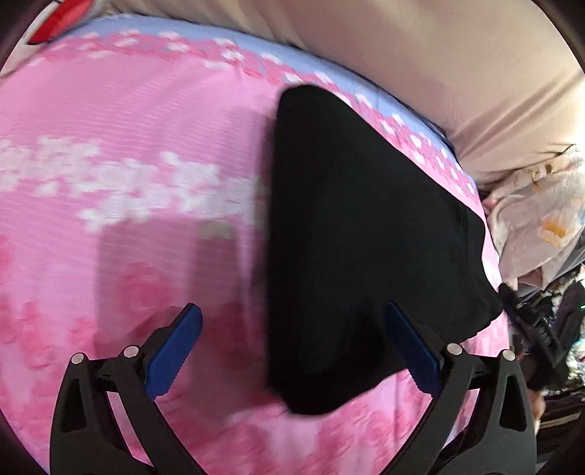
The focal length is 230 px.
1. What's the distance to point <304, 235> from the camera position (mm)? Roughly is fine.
132mm.
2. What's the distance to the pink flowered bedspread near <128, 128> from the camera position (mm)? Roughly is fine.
130mm.
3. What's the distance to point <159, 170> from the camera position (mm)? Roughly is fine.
131mm.
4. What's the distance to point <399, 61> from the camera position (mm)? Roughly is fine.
284mm.
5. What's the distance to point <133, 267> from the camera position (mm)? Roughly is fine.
102mm.
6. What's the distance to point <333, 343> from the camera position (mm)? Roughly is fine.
113mm.
